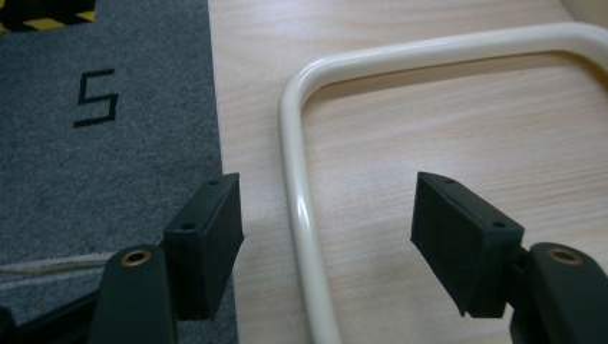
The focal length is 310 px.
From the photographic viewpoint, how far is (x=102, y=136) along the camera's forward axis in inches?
34.19

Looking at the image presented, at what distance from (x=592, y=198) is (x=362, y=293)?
10.2 centimetres

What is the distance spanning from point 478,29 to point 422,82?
4.8 cm

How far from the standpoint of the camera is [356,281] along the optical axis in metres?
0.114

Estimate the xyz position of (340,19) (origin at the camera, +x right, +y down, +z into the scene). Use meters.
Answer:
(0.020, -0.081, 0.164)

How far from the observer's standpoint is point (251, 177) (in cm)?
13.0

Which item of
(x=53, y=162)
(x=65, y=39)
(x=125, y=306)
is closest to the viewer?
(x=125, y=306)

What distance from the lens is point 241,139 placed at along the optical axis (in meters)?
0.137

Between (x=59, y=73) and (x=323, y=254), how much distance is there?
1.189 m

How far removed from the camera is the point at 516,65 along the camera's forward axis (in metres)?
0.151

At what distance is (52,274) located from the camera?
2.372ft

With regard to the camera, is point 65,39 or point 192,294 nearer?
point 192,294

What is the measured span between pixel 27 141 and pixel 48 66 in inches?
10.57

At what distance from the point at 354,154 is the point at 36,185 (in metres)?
0.996

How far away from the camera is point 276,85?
0.148m

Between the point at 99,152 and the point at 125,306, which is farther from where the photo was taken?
the point at 99,152

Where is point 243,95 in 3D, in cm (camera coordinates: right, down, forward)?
(-2.8, -3.6, 14.6)

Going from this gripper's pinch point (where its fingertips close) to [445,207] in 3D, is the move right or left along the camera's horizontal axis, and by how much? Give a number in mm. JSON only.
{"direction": "right", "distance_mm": 27}

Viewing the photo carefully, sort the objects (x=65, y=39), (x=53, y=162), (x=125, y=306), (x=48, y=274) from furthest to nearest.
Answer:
(x=65, y=39), (x=53, y=162), (x=48, y=274), (x=125, y=306)

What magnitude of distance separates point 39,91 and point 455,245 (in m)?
1.230

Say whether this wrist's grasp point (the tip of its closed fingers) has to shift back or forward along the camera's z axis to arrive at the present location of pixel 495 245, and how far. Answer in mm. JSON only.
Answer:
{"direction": "back", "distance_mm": 48}

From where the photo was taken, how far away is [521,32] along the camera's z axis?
0.141m

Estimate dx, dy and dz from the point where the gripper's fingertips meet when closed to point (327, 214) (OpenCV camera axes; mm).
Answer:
(0, 9, 10)

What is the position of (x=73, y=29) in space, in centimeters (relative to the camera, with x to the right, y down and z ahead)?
(-76.8, -48.0, 103.2)

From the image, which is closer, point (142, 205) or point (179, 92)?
point (142, 205)

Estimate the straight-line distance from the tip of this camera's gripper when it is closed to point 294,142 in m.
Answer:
0.025

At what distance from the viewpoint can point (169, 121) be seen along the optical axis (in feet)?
2.899
